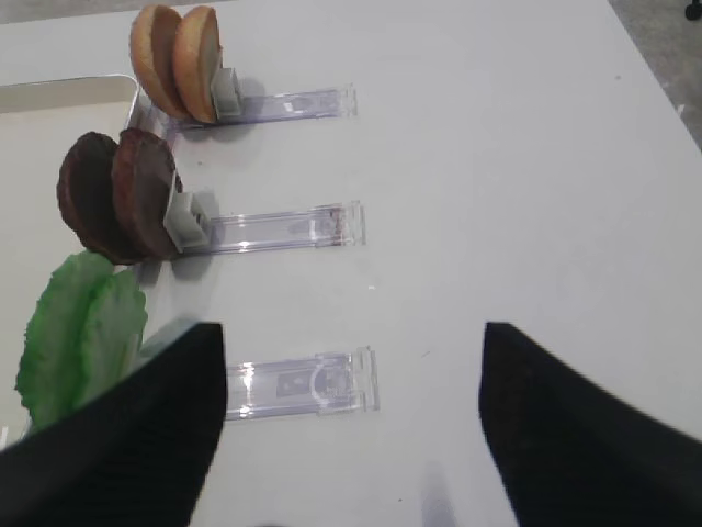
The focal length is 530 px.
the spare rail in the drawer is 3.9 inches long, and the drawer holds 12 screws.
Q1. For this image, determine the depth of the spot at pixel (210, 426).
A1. 4.3 inches

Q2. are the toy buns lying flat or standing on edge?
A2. the toy buns are standing on edge.

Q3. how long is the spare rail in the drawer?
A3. the spare rail is 3.9 inches long.

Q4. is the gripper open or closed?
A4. the gripper is open.

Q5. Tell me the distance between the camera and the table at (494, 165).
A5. 17.3 inches

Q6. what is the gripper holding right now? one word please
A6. nothing

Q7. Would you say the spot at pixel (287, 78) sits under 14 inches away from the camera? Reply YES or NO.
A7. NO

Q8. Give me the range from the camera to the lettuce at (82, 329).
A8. 10.0 inches

